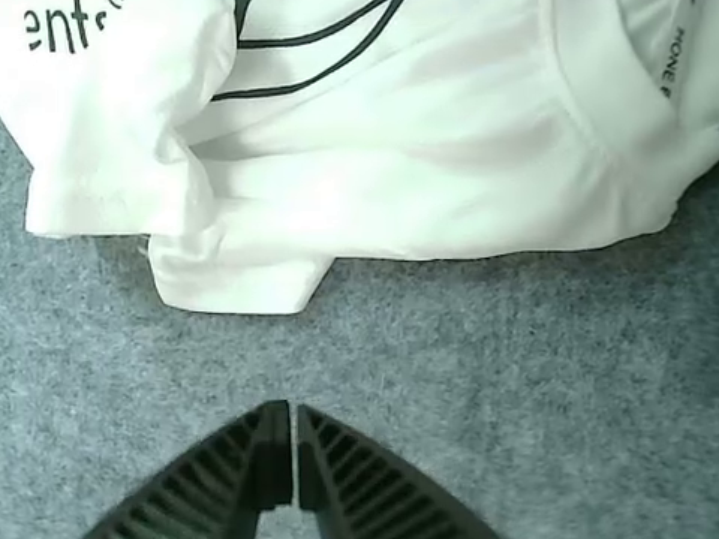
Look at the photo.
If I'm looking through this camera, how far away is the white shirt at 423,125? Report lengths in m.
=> About 0.203 meters.
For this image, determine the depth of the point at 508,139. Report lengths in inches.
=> About 7.7 inches.
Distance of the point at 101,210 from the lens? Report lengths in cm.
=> About 20.0 centimeters.
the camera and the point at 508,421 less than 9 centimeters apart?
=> No.
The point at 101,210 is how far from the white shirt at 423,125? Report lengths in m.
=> About 0.099 meters.
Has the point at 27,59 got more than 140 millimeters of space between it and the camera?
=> Yes.
